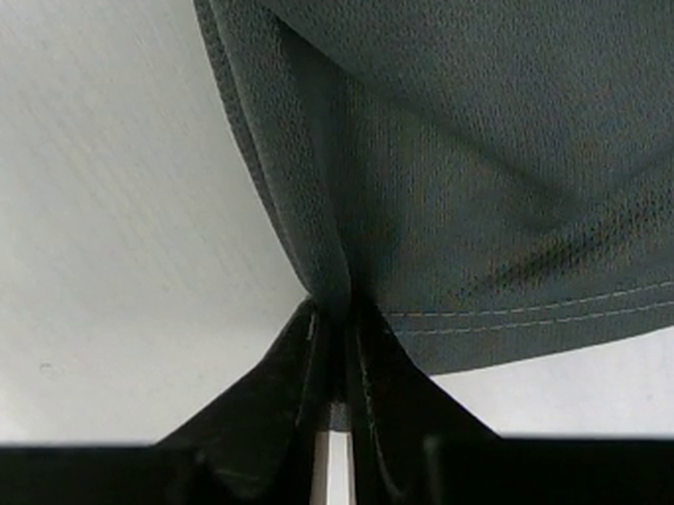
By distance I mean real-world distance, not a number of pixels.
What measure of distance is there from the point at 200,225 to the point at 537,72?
60 millimetres

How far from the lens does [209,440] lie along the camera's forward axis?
0.08 meters

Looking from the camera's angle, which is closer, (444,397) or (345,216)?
(444,397)

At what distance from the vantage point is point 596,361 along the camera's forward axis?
6.86 inches

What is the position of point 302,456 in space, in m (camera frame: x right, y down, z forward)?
(-0.003, 0.020, 0.077)

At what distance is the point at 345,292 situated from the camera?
0.14 metres

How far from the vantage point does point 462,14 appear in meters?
0.11

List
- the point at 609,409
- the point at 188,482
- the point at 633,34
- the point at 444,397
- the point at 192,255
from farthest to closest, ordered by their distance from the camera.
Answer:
the point at 609,409 > the point at 192,255 > the point at 633,34 > the point at 444,397 > the point at 188,482

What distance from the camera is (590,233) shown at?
0.470ft

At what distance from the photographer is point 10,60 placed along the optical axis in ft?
0.35

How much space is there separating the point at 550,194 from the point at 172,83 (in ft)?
0.22

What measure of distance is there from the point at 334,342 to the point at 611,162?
0.183 ft

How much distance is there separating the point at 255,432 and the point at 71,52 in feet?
0.20

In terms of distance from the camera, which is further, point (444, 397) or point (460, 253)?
point (460, 253)

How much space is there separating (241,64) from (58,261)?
0.167 feet

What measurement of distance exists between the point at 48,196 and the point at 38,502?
0.10 m

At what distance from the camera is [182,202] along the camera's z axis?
12.8cm

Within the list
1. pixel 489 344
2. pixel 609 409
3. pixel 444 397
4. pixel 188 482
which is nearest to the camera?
pixel 188 482

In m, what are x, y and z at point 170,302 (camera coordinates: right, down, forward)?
(-0.031, 0.009, 0.144)

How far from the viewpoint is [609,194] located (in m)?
0.14

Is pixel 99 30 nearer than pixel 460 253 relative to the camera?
Yes

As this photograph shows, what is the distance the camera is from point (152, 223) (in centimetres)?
13.0

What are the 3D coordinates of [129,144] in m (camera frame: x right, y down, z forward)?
(-0.032, -0.017, 0.119)
